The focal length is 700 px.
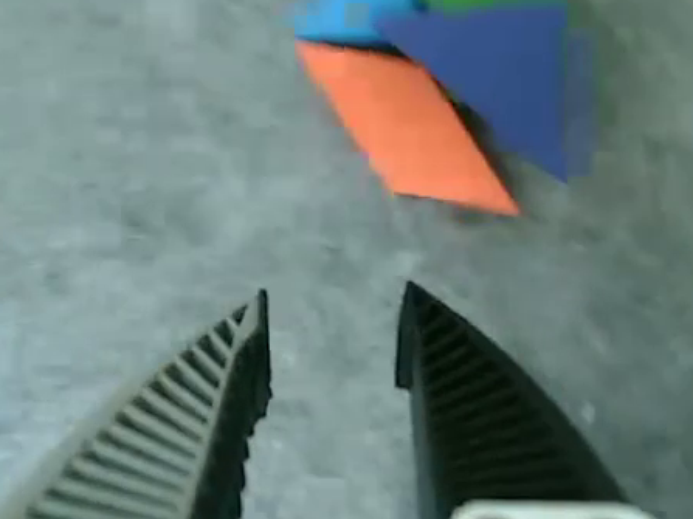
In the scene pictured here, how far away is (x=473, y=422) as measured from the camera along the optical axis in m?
0.098

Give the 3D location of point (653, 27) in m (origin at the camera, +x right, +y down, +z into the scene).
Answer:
(0.078, -0.059, 0.177)

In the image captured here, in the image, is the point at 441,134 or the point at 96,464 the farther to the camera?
the point at 441,134

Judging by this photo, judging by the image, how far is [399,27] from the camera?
16.5 cm

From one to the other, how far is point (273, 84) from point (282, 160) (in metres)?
0.020

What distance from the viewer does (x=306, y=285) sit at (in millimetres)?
195

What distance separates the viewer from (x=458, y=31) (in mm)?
165

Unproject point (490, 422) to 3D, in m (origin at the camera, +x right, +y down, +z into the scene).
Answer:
(0.020, 0.022, 0.097)

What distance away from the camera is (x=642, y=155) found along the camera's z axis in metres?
0.183

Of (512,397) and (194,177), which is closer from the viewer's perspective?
(512,397)

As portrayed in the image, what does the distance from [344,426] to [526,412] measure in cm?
11.2

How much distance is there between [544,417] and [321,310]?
0.343 feet

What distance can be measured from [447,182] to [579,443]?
3.85 inches

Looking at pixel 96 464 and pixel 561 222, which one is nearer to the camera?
pixel 96 464

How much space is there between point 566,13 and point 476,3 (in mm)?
25

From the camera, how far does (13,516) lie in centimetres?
8.1

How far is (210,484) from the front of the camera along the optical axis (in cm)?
8.9

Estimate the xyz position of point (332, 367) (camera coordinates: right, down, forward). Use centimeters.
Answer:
(-0.4, 3.1, 20.0)

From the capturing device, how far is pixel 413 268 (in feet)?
0.631

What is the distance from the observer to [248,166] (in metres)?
0.189

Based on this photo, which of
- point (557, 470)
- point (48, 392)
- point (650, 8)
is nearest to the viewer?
point (557, 470)

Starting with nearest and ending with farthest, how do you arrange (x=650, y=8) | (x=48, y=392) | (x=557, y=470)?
(x=557, y=470) < (x=650, y=8) < (x=48, y=392)

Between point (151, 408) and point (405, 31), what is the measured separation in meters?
0.108
